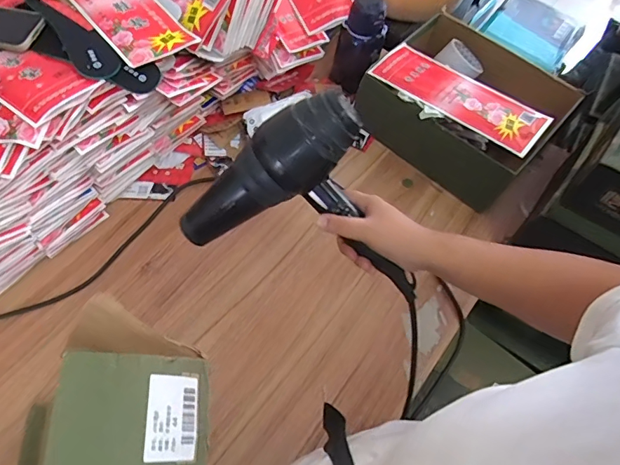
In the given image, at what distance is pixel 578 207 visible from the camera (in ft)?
2.186

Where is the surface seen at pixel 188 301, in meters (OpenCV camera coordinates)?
(-0.204, 0.115, 0.734)

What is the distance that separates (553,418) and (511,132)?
0.612 meters

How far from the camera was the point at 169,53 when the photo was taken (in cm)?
65.8

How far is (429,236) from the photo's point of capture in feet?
1.553

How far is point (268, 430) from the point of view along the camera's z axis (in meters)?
0.670

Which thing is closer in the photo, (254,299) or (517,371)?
(254,299)

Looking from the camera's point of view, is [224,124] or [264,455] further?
[224,124]

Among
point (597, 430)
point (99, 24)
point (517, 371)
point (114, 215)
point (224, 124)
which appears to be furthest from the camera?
point (517, 371)

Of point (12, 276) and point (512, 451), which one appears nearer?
point (512, 451)

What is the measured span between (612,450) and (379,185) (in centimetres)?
69.9

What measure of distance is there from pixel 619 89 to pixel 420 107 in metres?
0.646

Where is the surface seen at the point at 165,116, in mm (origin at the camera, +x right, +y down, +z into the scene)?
(-258, -206, 778)

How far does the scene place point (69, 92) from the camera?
1.948 ft

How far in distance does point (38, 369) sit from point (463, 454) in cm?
62.2

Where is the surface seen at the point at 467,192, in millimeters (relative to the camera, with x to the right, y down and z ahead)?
(293, -75, 868)

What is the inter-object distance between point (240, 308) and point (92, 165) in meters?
0.335

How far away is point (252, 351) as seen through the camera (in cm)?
70.9

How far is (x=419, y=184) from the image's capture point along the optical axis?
0.895 metres

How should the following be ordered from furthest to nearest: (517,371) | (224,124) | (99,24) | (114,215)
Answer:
(517,371) > (224,124) > (114,215) > (99,24)

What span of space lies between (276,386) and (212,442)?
125mm

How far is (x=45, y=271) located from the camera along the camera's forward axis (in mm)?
714

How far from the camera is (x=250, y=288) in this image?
75.7cm
